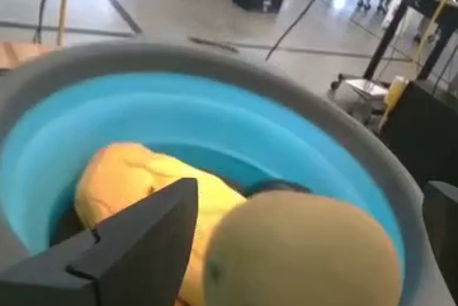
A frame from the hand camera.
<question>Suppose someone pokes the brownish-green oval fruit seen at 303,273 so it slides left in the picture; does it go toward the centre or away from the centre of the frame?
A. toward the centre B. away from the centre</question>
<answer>A. toward the centre</answer>
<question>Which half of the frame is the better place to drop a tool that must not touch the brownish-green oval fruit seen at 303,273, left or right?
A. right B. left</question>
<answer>B. left</answer>
